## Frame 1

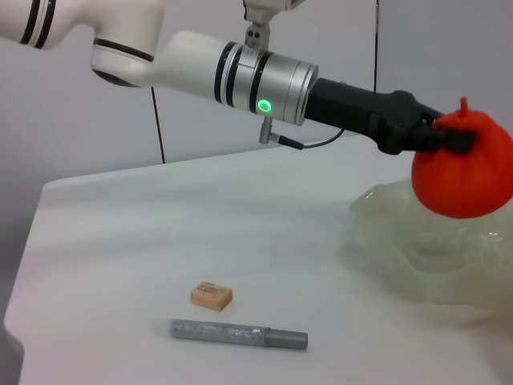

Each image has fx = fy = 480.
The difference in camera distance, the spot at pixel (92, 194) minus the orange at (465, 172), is 32.2 centimetres.
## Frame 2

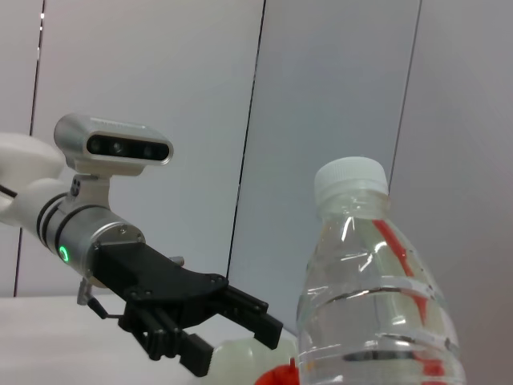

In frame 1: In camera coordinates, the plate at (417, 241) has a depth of 52.3 centimetres.
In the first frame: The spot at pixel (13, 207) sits 80.1 centimetres from the camera.
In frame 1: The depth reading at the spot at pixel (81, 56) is 75.8 centimetres.
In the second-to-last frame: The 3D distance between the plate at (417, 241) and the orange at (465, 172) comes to 14.7 centimetres.
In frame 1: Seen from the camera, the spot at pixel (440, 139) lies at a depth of 40.3 centimetres.
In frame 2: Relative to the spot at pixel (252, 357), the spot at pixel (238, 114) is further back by 37.4 centimetres.
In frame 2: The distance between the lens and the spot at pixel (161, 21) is 89.6 centimetres.
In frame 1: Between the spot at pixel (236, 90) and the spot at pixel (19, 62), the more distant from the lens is the spot at pixel (19, 62).
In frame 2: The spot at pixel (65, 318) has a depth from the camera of 76.8 centimetres.
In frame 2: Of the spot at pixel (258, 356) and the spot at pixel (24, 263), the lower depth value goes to the spot at pixel (258, 356).
